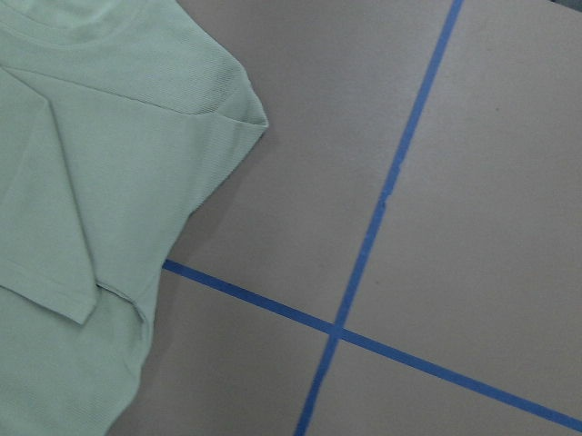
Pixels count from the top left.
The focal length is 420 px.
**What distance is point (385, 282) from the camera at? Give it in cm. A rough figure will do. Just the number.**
40

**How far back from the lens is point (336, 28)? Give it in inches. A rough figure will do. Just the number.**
17

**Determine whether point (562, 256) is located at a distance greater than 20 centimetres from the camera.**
yes

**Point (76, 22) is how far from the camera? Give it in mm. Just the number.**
429

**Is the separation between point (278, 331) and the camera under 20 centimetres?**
no

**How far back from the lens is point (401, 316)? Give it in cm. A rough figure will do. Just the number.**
40

